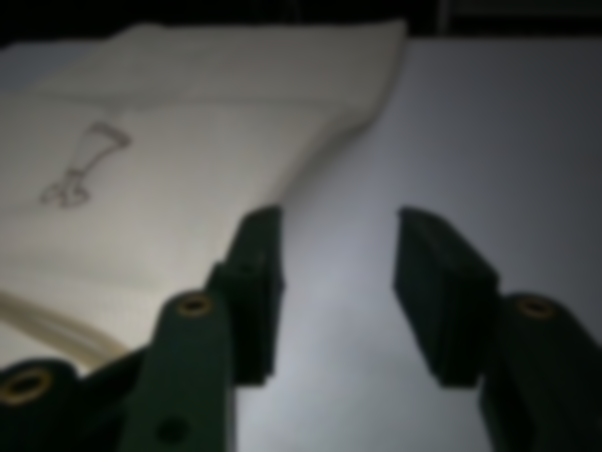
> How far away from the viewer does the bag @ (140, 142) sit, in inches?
12.0
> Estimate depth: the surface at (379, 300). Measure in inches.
7.7
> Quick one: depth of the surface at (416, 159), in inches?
10.4
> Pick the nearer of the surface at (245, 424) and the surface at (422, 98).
surface at (245, 424)
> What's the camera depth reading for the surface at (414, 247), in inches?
3.6
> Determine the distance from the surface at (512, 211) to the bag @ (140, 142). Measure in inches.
10.0
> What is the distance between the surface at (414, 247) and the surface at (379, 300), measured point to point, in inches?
4.2
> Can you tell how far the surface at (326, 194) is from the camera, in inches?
9.9
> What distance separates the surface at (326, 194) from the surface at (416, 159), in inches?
2.6
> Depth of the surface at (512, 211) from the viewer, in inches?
8.7
